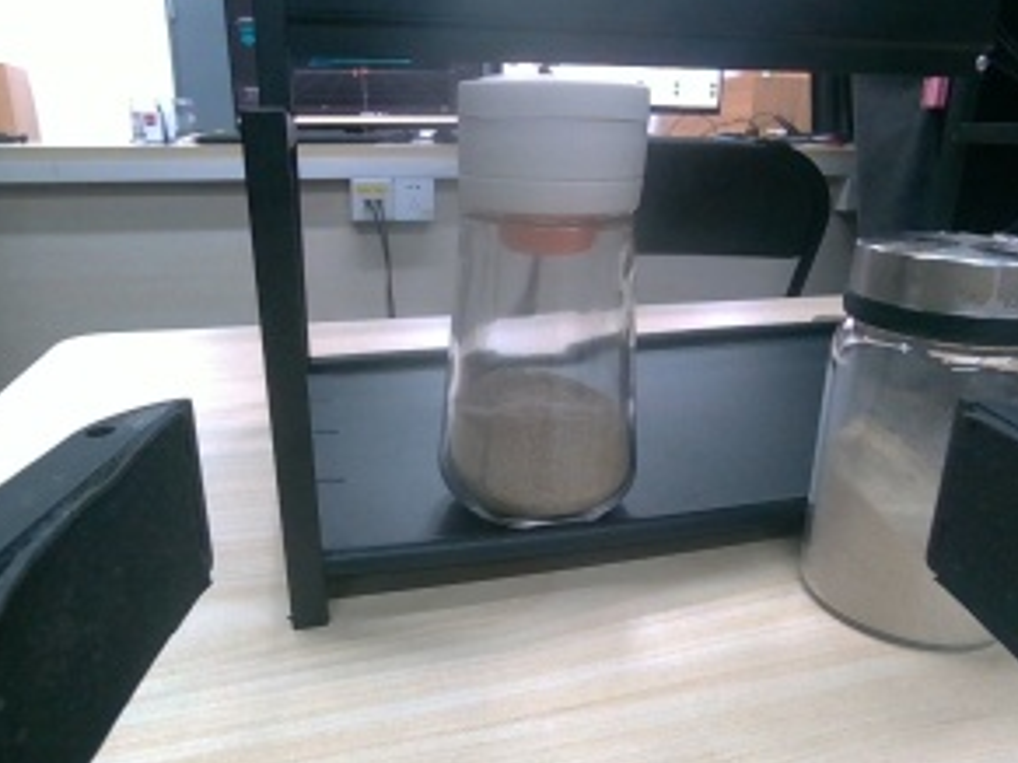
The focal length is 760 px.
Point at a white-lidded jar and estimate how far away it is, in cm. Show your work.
Pixel: (543, 306)
Opposite edges: (534, 527), (551, 79)
Apparent size = √((551 − 534)² + (527 − 79)²) = 448 px
Real size ≈ 15.5 cm
Distance from the camera = focal length × real size / apparent size = 760 × 15.5 / 448 = 26.3 cm
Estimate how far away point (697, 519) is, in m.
0.296
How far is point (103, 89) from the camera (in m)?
3.708
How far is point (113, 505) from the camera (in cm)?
7.6
